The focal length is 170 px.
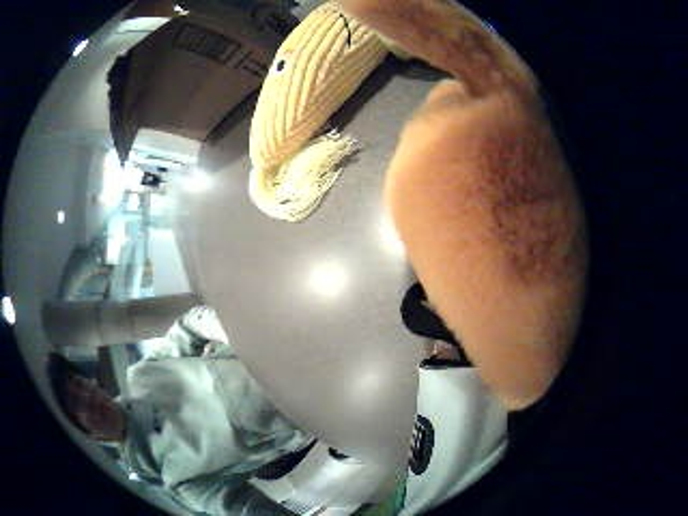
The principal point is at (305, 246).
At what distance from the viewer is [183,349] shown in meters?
0.39

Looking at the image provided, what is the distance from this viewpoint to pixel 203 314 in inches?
17.43

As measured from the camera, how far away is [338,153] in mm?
98

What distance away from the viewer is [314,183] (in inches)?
4.34
